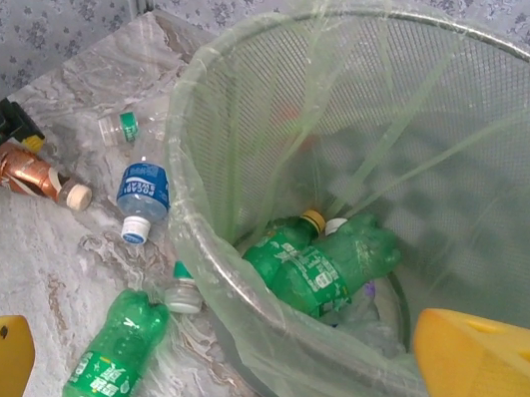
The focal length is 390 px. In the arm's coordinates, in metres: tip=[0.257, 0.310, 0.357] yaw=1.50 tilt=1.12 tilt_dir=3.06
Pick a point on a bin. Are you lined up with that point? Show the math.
Bin: pixel (345, 106)
Where the gripper would land if lowered vertically: below the picture
Gap right in the picture: about 0.116 m
Gap up in the picture: about 0.237 m
Picture right, in the arm's axes = (cos(yaw), sin(yaw)) = (cos(1.50), sin(1.50)) = (0.071, 0.997)
Picture up, in the arm's axes = (-sin(yaw), cos(yaw)) = (-0.997, 0.071)
Move = gap right * picture right + gap up * picture up = 0.116 * (0.071, 0.997) + 0.237 * (-0.997, 0.071) = (-0.228, 0.132) m
Target = tip + move = (0.257, 0.310) + (-0.228, 0.132) = (0.029, 0.442) m
Distance to move = sqrt((-0.228)^2 + 0.132^2) = 0.263 m
Lined up (within 0.02 m)? 0.263 >= 0.02, so no
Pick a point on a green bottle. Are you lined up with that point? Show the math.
Green bottle: pixel (97, 390)
Where the gripper would land if lowered vertically: below the picture
Gap right in the picture: about -0.104 m
Gap up in the picture: about 0.041 m
Picture right, in the arm's axes = (cos(yaw), sin(yaw)) = (cos(1.50), sin(1.50)) = (0.071, 0.997)
Picture up, in the arm's axes = (-sin(yaw), cos(yaw)) = (-0.997, 0.071)
Move = gap right * picture right + gap up * picture up = -0.104 * (0.071, 0.997) + 0.041 * (-0.997, 0.071) = (-0.048, -0.101) m
Target = tip + move = (0.257, 0.310) + (-0.048, -0.101) = (0.209, 0.209) m
Distance to move = sqrt((-0.048)^2 + (-0.101)^2) = 0.112 m
Lined up (within 0.02 m)? 0.112 >= 0.02, so no
